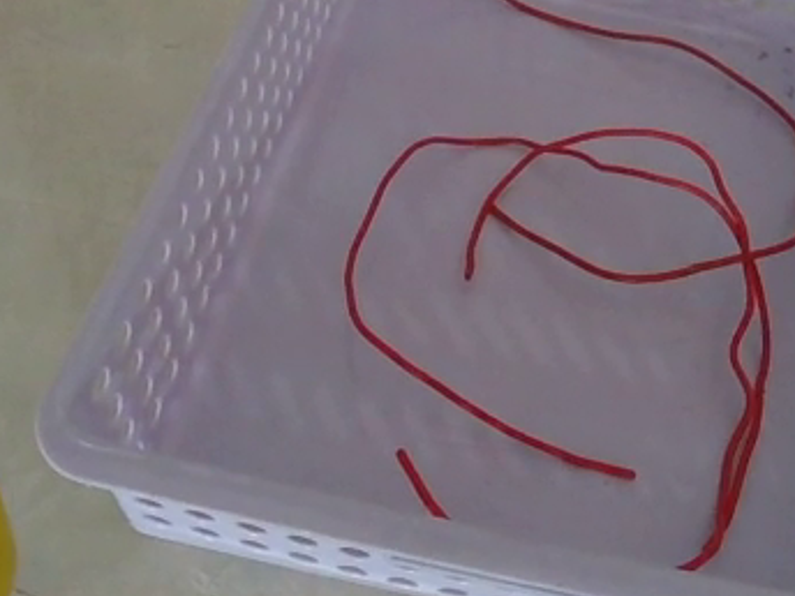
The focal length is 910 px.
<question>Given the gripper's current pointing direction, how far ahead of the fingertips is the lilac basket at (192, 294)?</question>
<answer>18.9 centimeters</answer>
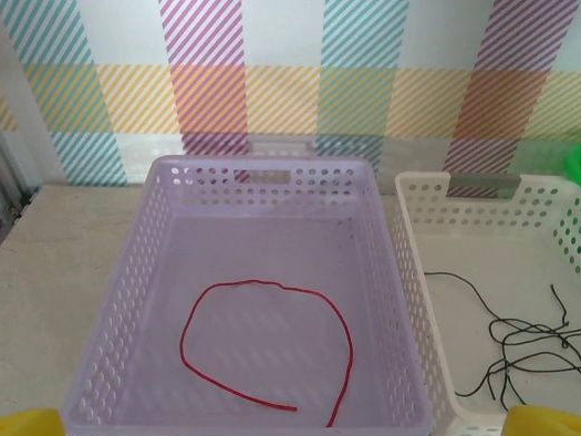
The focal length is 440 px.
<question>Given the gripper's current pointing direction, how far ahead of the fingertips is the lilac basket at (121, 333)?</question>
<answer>25.5 centimeters</answer>
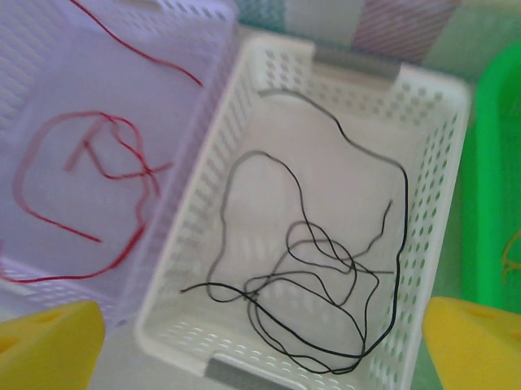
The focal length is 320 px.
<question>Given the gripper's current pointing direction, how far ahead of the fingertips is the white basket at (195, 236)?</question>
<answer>19.9 centimeters</answer>
